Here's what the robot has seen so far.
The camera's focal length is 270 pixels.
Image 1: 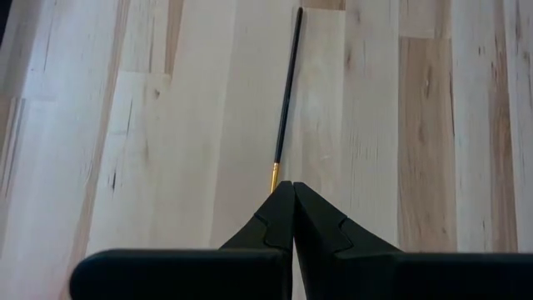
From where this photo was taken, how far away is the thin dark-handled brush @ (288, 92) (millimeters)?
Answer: about 212 mm
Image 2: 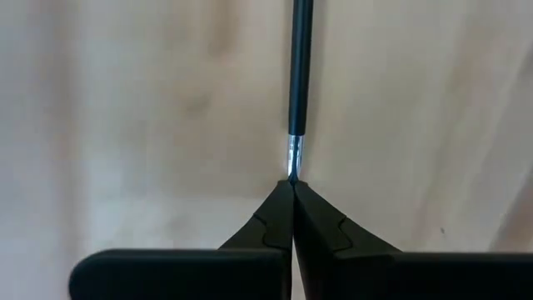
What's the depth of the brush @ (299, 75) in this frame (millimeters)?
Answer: about 90 mm
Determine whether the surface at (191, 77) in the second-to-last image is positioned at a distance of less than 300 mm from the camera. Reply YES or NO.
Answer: YES
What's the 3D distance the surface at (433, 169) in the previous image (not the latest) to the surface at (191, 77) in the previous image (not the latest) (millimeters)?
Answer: about 200 mm
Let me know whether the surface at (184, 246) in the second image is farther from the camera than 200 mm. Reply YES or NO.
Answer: NO
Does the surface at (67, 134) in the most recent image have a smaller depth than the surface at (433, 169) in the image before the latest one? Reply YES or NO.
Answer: YES
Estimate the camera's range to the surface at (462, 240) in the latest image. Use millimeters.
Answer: about 151 mm
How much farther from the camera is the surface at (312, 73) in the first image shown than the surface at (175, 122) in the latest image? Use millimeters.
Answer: 131 mm
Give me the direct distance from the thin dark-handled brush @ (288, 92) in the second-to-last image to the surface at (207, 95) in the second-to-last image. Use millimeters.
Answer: about 64 mm
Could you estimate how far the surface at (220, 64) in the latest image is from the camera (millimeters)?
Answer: about 82 mm
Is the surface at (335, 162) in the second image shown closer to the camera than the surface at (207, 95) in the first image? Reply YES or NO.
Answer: YES
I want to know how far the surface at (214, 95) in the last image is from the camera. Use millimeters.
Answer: about 85 mm
